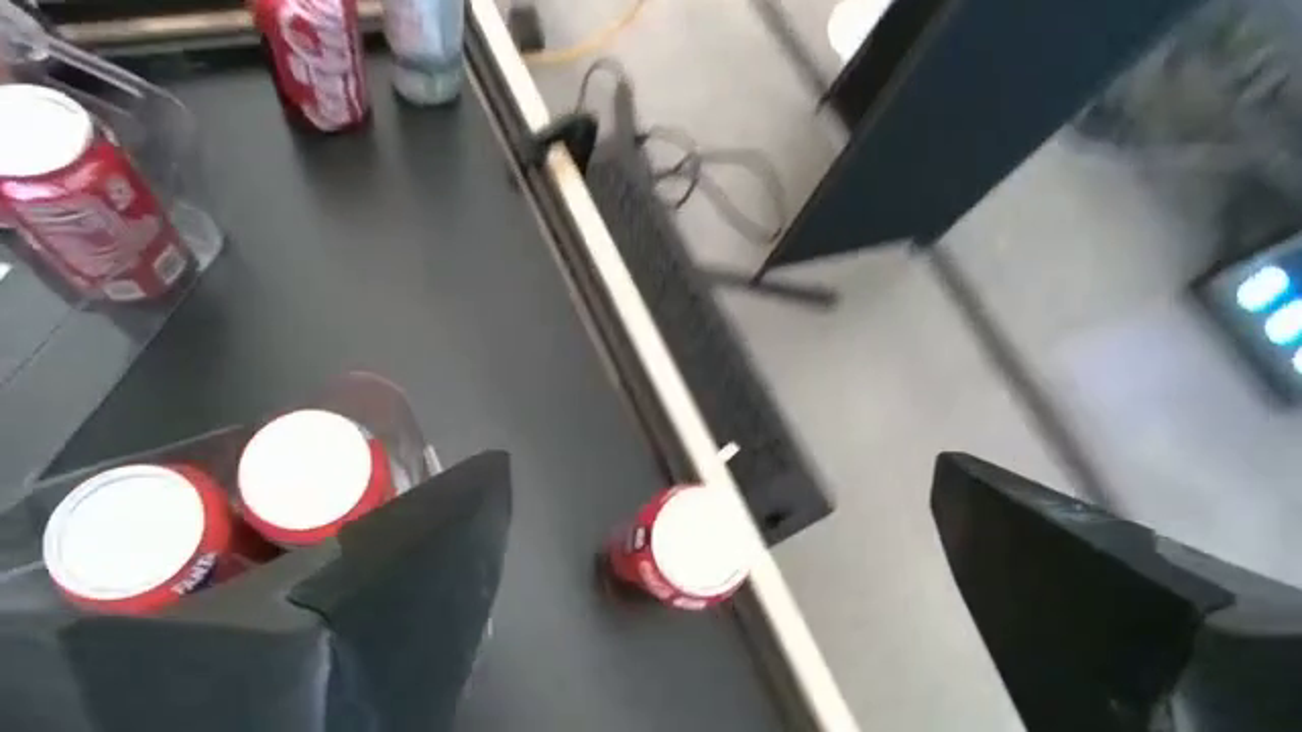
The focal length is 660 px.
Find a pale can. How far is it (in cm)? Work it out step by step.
Location: (424, 41)
Endpoints: (393, 53), (462, 51)
Size in pixels = sqrt((462 - 393)**2 + (53 - 51)**2) = 69 px
True size ~ 5.0 cm
Distance from the camera = focal length * true size / size in pixels = 660 * 5.0 / 69 = 47.8 cm
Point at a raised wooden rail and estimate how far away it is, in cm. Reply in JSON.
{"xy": [609, 306], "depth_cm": 50.9}
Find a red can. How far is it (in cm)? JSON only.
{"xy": [316, 59], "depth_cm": 44.2}
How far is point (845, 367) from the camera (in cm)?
154.7
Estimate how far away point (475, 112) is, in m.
0.551
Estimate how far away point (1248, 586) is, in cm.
6.4
